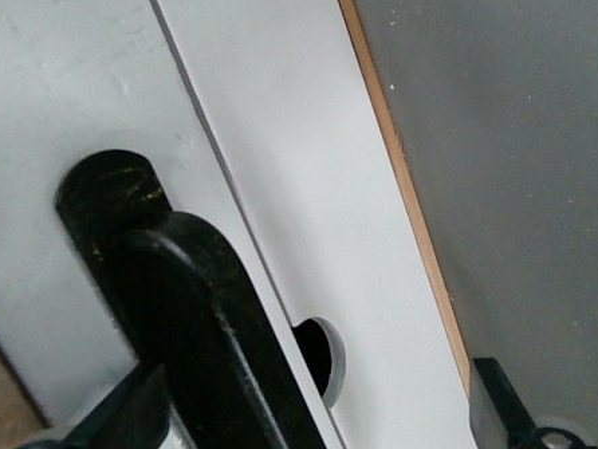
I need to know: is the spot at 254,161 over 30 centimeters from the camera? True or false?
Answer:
false
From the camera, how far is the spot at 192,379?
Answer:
I'd estimate 14.3 centimeters.
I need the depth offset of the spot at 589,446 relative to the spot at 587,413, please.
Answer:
I'd say -16.6 centimeters.
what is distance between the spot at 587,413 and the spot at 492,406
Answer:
I get 19.1 centimeters.
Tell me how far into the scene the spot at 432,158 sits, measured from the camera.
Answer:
About 25.4 centimeters.
